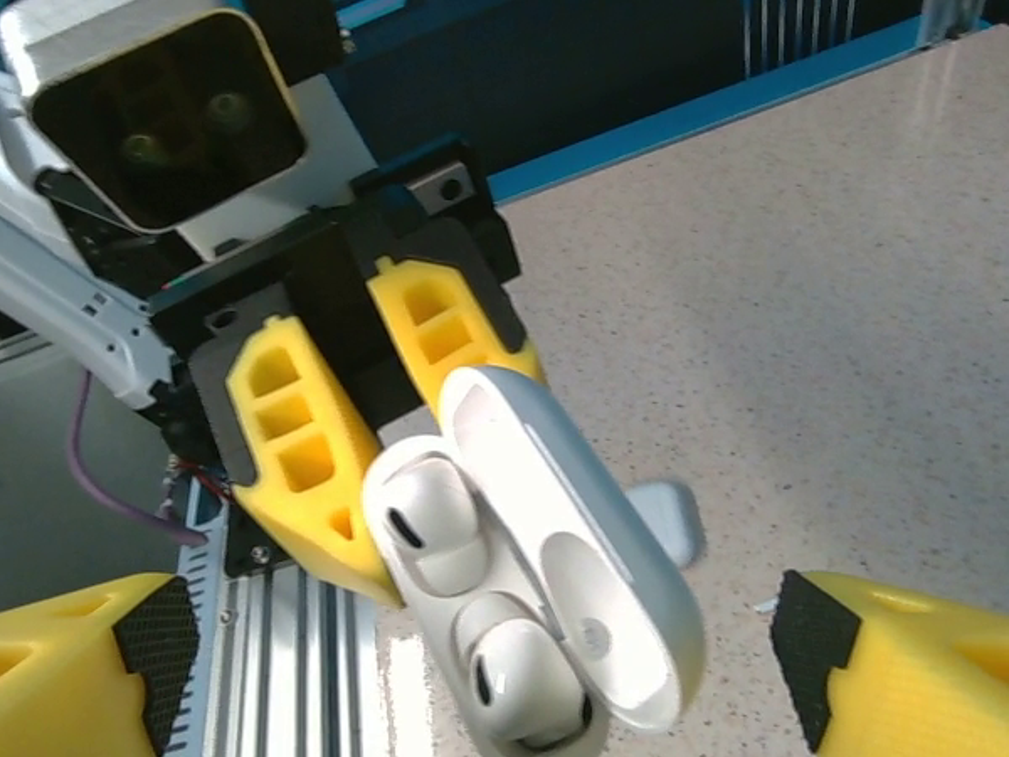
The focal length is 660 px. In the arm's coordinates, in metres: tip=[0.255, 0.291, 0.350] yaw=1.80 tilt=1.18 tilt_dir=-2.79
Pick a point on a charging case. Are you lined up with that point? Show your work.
Charging case: at (574, 550)
Where the gripper would land if lowered straight down: (498, 626)
Offset right in the image: about 0.014 m
Offset up in the image: about 0.006 m
Image right, in the arm's axes = (cos(yaw), sin(yaw)) = (cos(1.80), sin(1.80)) = (-0.227, 0.974)
Image up, in the arm's axes = (-sin(yaw), cos(yaw)) = (-0.974, -0.227)
Move = offset right * image right + offset up * image up = 0.014 * (-0.227, 0.974) + 0.006 * (-0.974, -0.227) = (-0.009, 0.012) m
New position = tip + move = (0.255, 0.291) + (-0.009, 0.012) = (0.246, 0.303) m
Distance to move = sqrt((-0.009)^2 + 0.012^2) = 0.015 m
Lined up (within 0.02 m)? 0.015 < 0.02, so yes
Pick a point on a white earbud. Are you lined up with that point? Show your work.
White earbud: at (431, 517)
Where the gripper would land if lowered straight down: (498, 626)
Offset right in the image: about -0.009 m
Offset up in the image: about 0.015 m
Image right, in the arm's axes = (cos(yaw), sin(yaw)) = (cos(1.80), sin(1.80)) = (-0.227, 0.974)
Image up, in the arm's axes = (-sin(yaw), cos(yaw)) = (-0.974, -0.227)
Move = offset right * image right + offset up * image up = -0.009 * (-0.227, 0.974) + 0.015 * (-0.974, -0.227) = (-0.013, -0.012) m
New position = tip + move = (0.255, 0.291) + (-0.013, -0.012) = (0.242, 0.279) m
Distance to move = sqrt((-0.013)^2 + (-0.012)^2) = 0.018 m
Lined up (within 0.02 m)? 0.018 < 0.02, so yes
